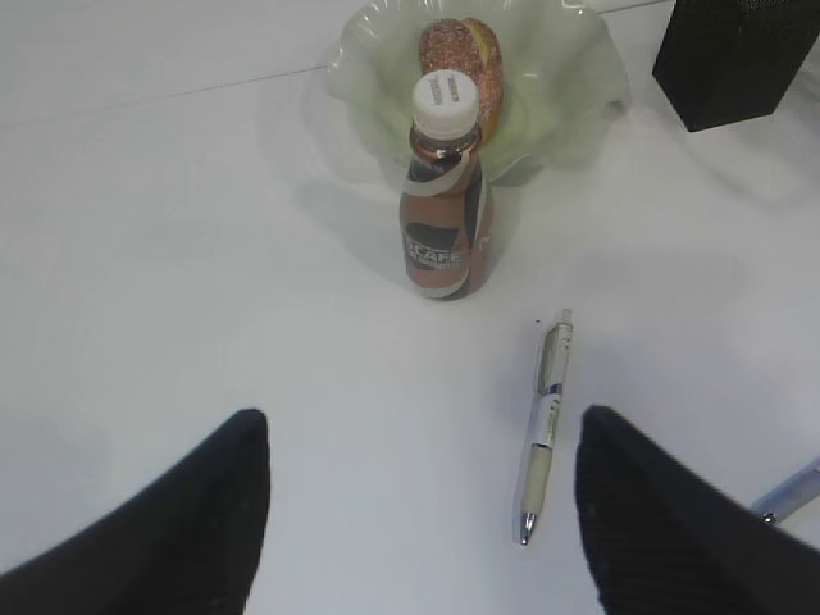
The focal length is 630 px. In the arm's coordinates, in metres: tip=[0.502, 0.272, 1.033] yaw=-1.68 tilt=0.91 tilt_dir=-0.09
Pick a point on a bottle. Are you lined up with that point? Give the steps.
Bottle: at (445, 214)
Going straight down, the gripper lands at: (426, 590)
Gap right in the image ≈ 0.011 m
Gap up in the image ≈ 0.177 m
Image right, in the arm's axes = (cos(yaw), sin(yaw)) = (cos(-1.68), sin(-1.68)) = (-0.109, -0.994)
Image up, in the arm's axes = (-sin(yaw), cos(yaw)) = (0.994, -0.109)
Move = gap right × image right + gap up × image up = 0.011 × (-0.109, -0.994) + 0.177 × (0.994, -0.109) = (0.175, -0.030) m
New position = tip + move = (0.502, 0.272) + (0.175, -0.030) = (0.677, 0.242) m
Distance to move = √(0.175² + (-0.030)²) = 0.178 m
Lined up (within 0.02 m)? 0.178 ≥ 0.02, so no
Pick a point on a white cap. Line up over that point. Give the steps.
White cap: at (445, 95)
Going straight down, the gripper lands at: (426, 590)
Gap right in the image ≈ 0.010 m
Gap up in the image ≈ 0.196 m
Image right, in the arm's axes = (cos(yaw), sin(yaw)) = (cos(-1.68), sin(-1.68)) = (-0.109, -0.994)
Image up, in the arm's axes = (-sin(yaw), cos(yaw)) = (0.994, -0.109)
Move = gap right × image right + gap up × image up = 0.010 × (-0.109, -0.994) + 0.196 × (0.994, -0.109) = (0.194, -0.031) m
New position = tip + move = (0.502, 0.272) + (0.194, -0.031) = (0.696, 0.241) m
Distance to move = √(0.194² + (-0.031)²) = 0.196 m
Lined up to begin with (within 0.02 m)? 0.196 ≥ 0.02, so no
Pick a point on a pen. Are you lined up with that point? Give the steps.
Pen: at (554, 359)
Going straight down, the gripper lands at: (426, 590)
Gap right in the image ≈ 0.079 m
Gap up in the image ≈ 0.129 m
Image right, in the arm's axes = (cos(yaw), sin(yaw)) = (cos(-1.68), sin(-1.68)) = (-0.109, -0.994)
Image up, in the arm's axes = (-sin(yaw), cos(yaw)) = (0.994, -0.109)
Move = gap right × image right + gap up × image up = 0.079 × (-0.109, -0.994) + 0.129 × (0.994, -0.109) = (0.120, -0.093) m
New position = tip + move = (0.502, 0.272) + (0.120, -0.093) = (0.622, 0.179) m
Distance to move = √(0.120² + (-0.093)²) = 0.152 m
Lined up (within 0.02 m)? 0.152 ≥ 0.02, so no
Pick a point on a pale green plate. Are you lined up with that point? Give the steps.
Pale green plate: at (565, 76)
Going straight down, the gripper lands at: (426, 590)
Gap right in the image ≈ 0.111 m
Gap up in the image ≈ 0.364 m
Image right, in the arm's axes = (cos(yaw), sin(yaw)) = (cos(-1.68), sin(-1.68)) = (-0.109, -0.994)
Image up, in the arm's axes = (-sin(yaw), cos(yaw)) = (0.994, -0.109)
Move = gap right × image right + gap up × image up = 0.111 × (-0.109, -0.994) + 0.364 × (0.994, -0.109) = (0.350, -0.150) m
New position = tip + move = (0.502, 0.272) + (0.350, -0.150) = (0.852, 0.122) m
Distance to move = √(0.350² + (-0.150)²) = 0.381 m
Lined up (within 0.02 m)? 0.381 ≥ 0.02, so no
